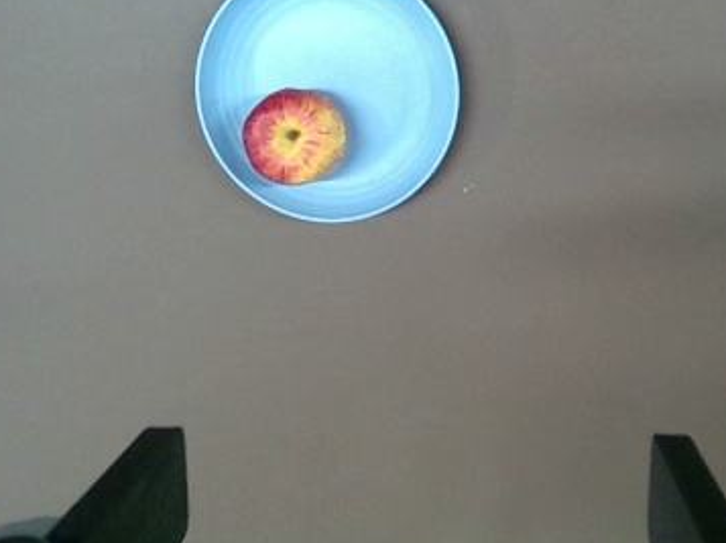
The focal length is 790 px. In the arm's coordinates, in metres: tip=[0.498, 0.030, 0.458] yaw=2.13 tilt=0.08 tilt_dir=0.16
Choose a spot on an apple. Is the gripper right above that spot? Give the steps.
Apple: at (293, 137)
Going straight down, the gripper lands at: (476, 162)
Offset right in the image ≈ -0.128 m
Offset up in the image ≈ 0.029 m
Image right, in the arm's axes = (cos(yaw), sin(yaw)) = (cos(2.13), sin(2.13)) = (-0.531, 0.848)
Image up, in the arm's axes = (-sin(yaw), cos(yaw)) = (-0.848, -0.531)
Move = offset right × image right + offset up × image up = -0.128 × (-0.531, 0.848) + 0.029 × (-0.848, -0.531) = (0.043, -0.124) m
Goal = tip + move = (0.498, 0.030) + (0.043, -0.124) = (0.541, -0.094) m
Distance to move = √(0.043² + (-0.124)²) = 0.131 m
Lined up (within 0.02 m)? 0.131 ≥ 0.02, so no
